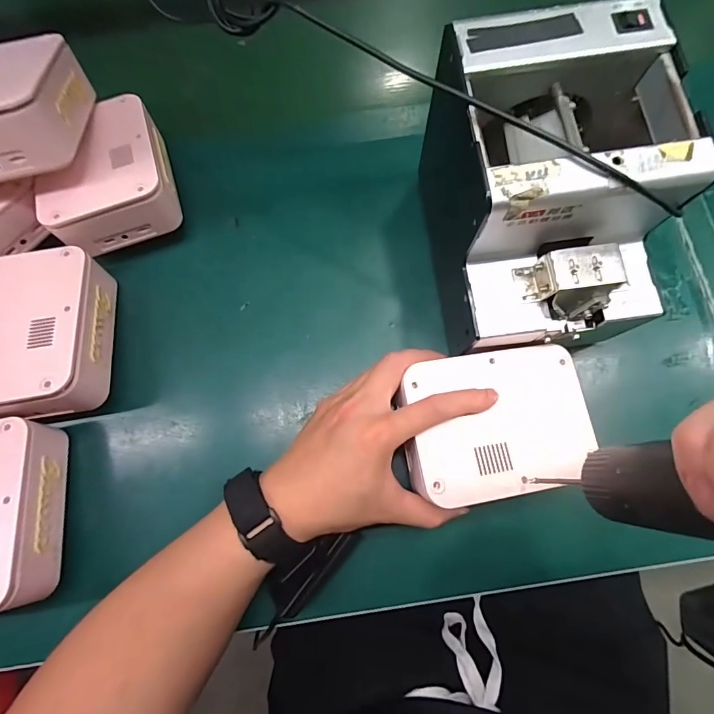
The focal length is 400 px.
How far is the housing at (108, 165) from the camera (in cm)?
34.6
